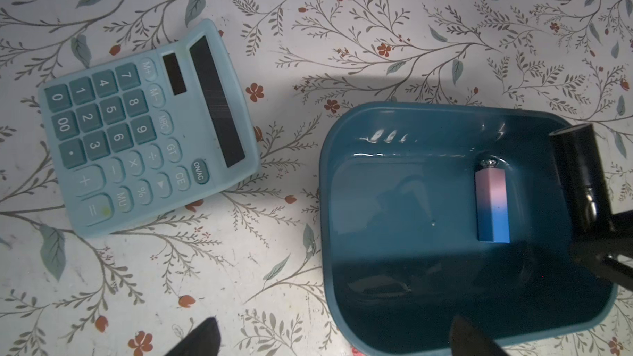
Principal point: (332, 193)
Could you work out the 3D offset from the gripper's fingertips to the light blue calculator? Three numbers please, in centimeters, along the camera axes: x right, y down, z forward.
(-14.2, -9.9, 8.1)

